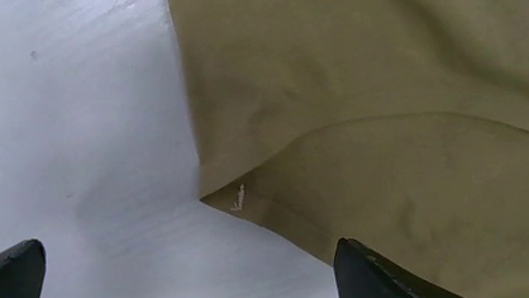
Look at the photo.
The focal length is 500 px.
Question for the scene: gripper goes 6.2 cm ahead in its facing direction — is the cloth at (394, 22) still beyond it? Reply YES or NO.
NO
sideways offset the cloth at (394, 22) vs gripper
5.7 cm right
